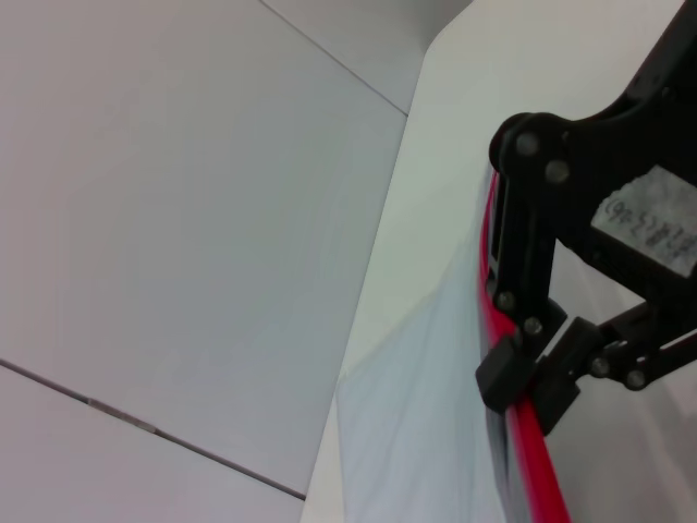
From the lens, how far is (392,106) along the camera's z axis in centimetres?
67.2

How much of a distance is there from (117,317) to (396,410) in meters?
0.190

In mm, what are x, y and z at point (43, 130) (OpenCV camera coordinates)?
(-198, -89, 445)

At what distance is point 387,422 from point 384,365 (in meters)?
0.051

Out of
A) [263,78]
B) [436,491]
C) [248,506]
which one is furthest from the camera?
[263,78]

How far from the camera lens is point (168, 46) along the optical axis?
20.87 inches

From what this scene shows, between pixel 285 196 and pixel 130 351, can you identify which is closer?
pixel 130 351

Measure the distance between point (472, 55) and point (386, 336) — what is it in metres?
0.303

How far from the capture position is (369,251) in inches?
23.15

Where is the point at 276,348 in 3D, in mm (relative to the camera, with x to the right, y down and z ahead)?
(-49, 63, 497)

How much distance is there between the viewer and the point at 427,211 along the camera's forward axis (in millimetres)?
536

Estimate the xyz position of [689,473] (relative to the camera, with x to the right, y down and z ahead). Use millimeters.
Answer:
(123, 74, 237)

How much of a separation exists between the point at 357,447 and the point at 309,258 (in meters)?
0.167

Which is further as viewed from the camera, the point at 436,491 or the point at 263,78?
the point at 263,78

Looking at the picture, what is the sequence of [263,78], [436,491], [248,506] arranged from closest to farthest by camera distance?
[436,491] < [248,506] < [263,78]

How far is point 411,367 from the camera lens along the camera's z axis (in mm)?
434

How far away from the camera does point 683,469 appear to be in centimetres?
24.0

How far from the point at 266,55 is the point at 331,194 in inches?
5.40

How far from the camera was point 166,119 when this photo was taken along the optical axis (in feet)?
1.660

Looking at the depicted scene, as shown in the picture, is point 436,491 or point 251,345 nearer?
point 436,491

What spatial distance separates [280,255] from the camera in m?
0.527

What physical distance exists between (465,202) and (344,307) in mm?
134

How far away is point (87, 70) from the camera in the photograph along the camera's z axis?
48.0 centimetres
